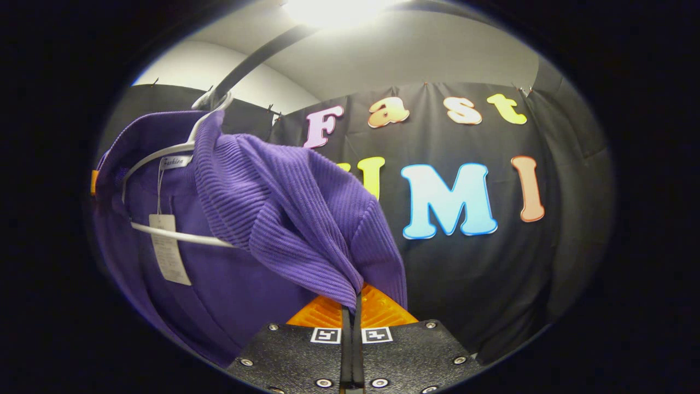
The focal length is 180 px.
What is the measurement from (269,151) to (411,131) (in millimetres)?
817

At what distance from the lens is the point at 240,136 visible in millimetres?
119

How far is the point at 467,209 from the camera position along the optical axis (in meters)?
0.55

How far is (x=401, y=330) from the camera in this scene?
0.207ft

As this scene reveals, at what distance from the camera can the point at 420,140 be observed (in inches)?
28.57

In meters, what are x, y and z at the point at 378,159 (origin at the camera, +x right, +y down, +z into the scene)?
(0.133, -0.224, 0.804)

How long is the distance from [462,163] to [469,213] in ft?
0.79

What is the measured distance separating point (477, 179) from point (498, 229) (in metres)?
0.24

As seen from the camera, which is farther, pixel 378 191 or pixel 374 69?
pixel 374 69

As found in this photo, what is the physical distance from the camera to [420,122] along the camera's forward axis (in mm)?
747

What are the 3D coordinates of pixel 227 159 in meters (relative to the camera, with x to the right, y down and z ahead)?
(-0.095, -0.036, 0.108)

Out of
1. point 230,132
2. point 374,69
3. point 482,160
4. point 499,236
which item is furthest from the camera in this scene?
point 374,69

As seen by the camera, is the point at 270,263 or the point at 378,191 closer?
the point at 270,263

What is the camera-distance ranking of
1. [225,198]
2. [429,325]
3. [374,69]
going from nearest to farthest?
[429,325], [225,198], [374,69]

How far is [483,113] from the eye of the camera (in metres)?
0.61

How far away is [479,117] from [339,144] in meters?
0.80

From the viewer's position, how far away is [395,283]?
5.13 inches

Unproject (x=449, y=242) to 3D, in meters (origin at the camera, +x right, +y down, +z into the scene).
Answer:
(0.359, 0.170, 0.553)

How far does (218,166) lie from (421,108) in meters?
0.98

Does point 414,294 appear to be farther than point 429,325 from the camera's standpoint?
Yes

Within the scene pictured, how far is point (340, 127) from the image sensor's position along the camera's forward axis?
0.97 meters

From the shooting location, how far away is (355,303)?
0.327 ft

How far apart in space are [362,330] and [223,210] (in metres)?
0.12
